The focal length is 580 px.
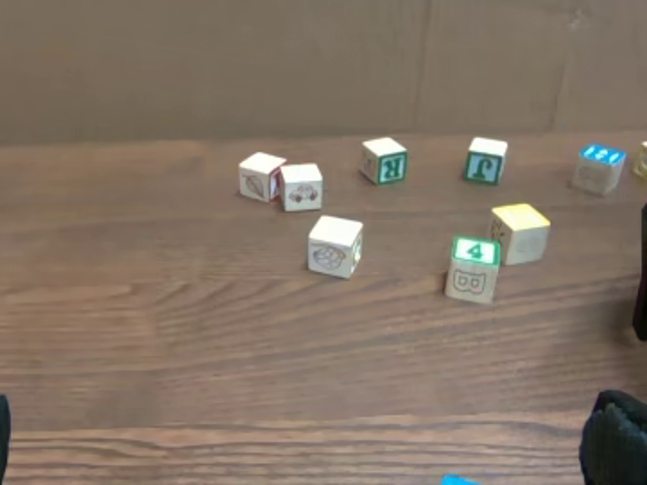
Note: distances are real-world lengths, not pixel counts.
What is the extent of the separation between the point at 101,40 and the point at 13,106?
128mm

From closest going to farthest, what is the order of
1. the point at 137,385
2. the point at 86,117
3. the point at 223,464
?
the point at 223,464
the point at 137,385
the point at 86,117

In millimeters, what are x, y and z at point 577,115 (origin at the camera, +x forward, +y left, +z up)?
(639, -270, 136)

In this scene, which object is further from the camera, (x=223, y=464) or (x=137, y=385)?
(x=137, y=385)

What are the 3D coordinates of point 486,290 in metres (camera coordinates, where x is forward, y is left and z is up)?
(0.384, -0.103, -0.030)

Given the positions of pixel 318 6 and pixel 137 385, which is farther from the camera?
pixel 318 6

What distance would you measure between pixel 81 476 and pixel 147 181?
1.002ft

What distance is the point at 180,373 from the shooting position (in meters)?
0.326

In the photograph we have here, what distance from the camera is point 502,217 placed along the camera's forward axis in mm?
421

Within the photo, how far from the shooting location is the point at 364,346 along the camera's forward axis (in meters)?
0.351

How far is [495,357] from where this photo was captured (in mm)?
347

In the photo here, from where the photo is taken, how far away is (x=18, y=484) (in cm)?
26.2

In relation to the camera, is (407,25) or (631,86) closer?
(407,25)

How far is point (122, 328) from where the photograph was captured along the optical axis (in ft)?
1.160

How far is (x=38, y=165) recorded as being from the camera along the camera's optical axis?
0.545 m

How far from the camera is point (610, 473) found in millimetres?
93

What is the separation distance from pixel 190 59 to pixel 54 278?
0.284 meters

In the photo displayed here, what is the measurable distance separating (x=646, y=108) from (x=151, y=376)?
584 mm

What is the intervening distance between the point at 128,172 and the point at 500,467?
0.403 metres

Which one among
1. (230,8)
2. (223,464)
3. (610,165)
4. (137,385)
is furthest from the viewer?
(230,8)

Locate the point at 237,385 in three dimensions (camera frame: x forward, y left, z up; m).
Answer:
(0.321, 0.048, -0.079)

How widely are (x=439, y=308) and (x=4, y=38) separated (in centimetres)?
49.9

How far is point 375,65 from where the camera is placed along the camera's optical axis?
1.942 feet
